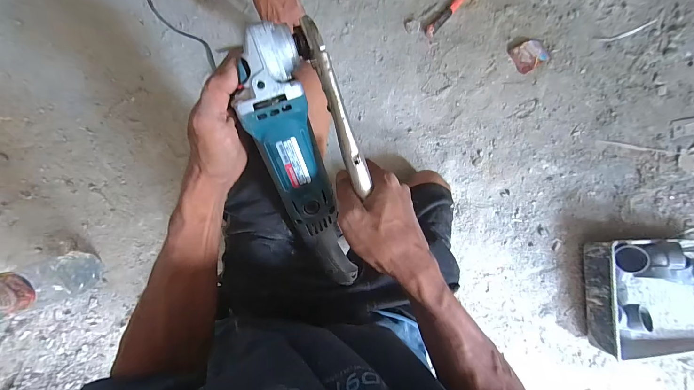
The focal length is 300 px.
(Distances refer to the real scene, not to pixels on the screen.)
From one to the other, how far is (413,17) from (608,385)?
1.07m

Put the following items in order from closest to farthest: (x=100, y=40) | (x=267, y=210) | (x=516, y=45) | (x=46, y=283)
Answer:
1. (x=267, y=210)
2. (x=46, y=283)
3. (x=100, y=40)
4. (x=516, y=45)

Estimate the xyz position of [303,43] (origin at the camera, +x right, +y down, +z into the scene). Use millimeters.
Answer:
(-38, -132, 261)

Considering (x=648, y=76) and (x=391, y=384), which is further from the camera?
(x=648, y=76)

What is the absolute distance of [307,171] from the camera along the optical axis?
0.30m

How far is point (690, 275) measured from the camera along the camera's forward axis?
0.74 meters

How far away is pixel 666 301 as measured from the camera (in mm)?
759

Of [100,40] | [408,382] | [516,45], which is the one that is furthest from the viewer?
[516,45]

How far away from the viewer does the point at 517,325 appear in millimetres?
753

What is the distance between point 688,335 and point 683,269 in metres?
0.22

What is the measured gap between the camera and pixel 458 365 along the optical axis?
264 mm

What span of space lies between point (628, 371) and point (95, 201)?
136.0cm

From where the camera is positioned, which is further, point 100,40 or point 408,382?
point 100,40

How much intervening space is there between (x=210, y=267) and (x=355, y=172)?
0.584 feet

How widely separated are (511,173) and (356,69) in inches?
19.09

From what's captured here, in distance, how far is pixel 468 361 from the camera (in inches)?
10.30

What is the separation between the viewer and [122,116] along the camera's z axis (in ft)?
2.27

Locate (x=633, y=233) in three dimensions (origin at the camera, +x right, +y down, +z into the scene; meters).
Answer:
(0.765, 0.102, 0.799)

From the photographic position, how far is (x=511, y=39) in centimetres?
80.2

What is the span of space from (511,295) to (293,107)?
0.76 m

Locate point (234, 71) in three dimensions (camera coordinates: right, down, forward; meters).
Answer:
(-0.095, -0.105, 0.252)

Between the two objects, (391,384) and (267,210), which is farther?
(267,210)

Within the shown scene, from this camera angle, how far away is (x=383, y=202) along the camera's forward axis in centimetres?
26.8
